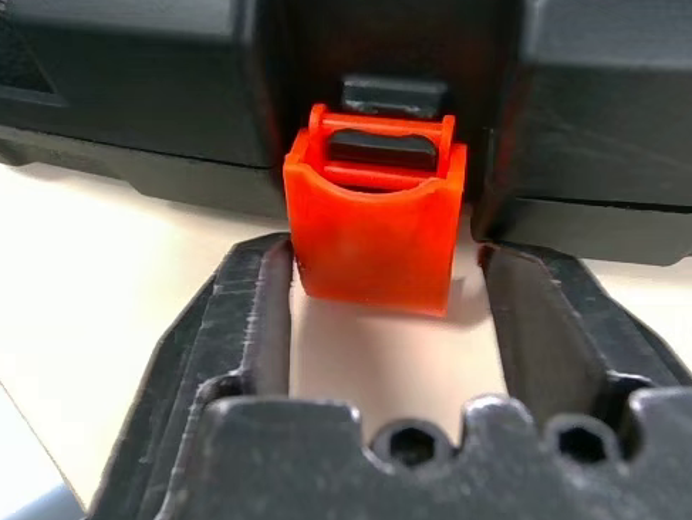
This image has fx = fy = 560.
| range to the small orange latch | 3.4 inches |
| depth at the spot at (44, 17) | 2.7 inches |
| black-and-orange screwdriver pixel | no black-and-orange screwdriver visible |
